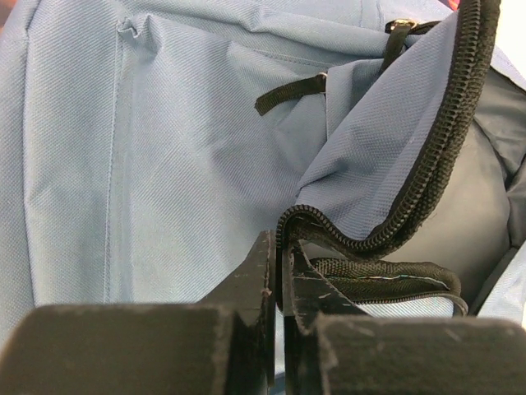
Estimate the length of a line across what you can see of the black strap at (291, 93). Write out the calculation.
Physical size ~ 4.9 cm
Edge pixels: (255, 106), (325, 81)
Size in pixels = sqrt((325 - 255)**2 + (106 - 81)**2) = 74 px
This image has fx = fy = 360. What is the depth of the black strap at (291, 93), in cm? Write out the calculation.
Distance from the camera = focal length * physical size / size in pixels = 360 * 4.9 / 74 = 23.8 cm
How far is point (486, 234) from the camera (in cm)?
32.1
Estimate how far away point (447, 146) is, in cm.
10.5
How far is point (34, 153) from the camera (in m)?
0.176
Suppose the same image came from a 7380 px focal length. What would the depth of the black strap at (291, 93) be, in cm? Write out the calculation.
Distance from the camera = focal length * physical size / size in pixels = 7380 * 4.9 / 74 = 488.7 cm
